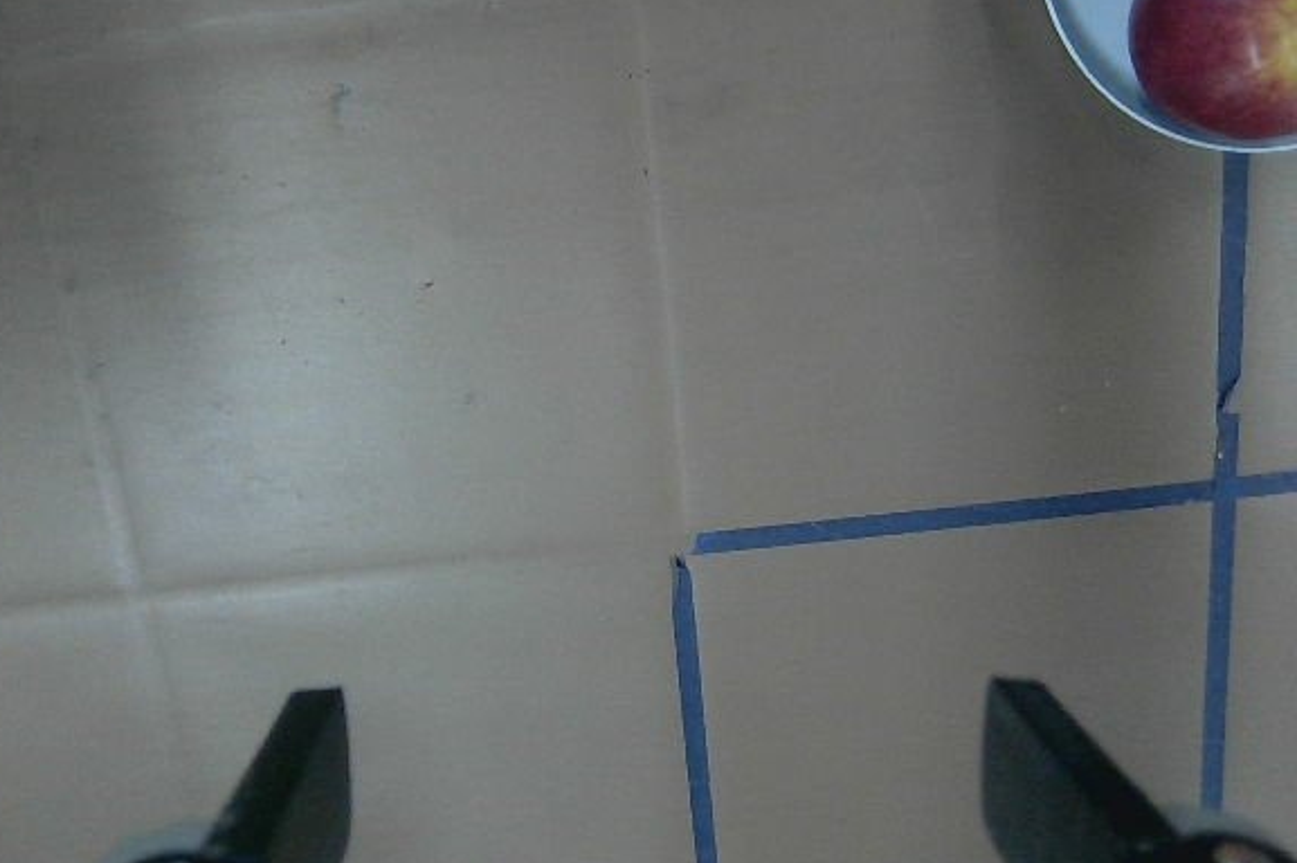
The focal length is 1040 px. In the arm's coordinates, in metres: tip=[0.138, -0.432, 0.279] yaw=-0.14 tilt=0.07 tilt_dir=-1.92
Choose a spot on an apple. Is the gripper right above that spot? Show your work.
Apple: at (1214, 7)
Where the gripper would land: (626, 354)
Gap right in the picture ≈ 0.193 m
Gap up in the picture ≈ 0.126 m
Picture right, in the arm's axes = (cos(yaw), sin(yaw)) = (cos(-0.14), sin(-0.14)) = (0.990, -0.140)
Picture up, in the arm's axes = (-sin(yaw), cos(yaw)) = (0.140, 0.990)
Move = gap right · picture right + gap up · picture up = 0.193 · (0.990, -0.140) + 0.126 · (0.140, 0.990) = (0.209, 0.098) m
Target = tip + move = (0.138, -0.432) + (0.209, 0.098) = (0.347, -0.334) m
Distance to move = √(0.209² + 0.098²) = 0.231 m
Lined up (within 0.02 m)? 0.231 ≥ 0.02, so no
